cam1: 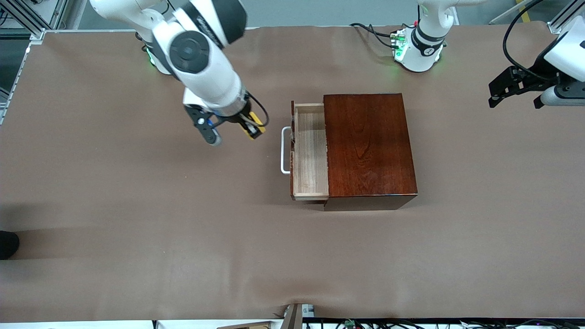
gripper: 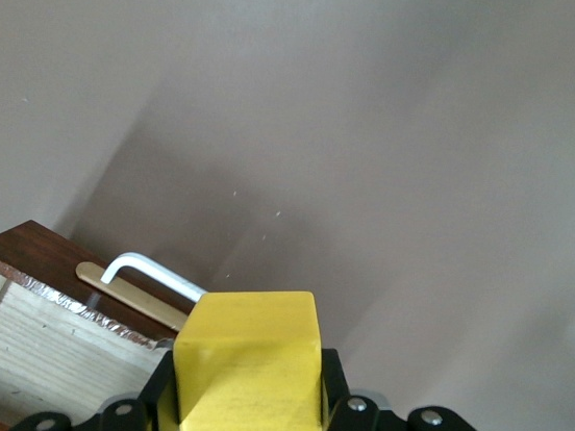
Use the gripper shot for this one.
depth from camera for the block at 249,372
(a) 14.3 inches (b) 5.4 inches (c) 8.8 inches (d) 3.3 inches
(b)
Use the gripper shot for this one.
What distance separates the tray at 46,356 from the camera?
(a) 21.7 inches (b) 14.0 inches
(b)
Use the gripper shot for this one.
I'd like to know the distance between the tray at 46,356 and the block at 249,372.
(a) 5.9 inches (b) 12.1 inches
(b)
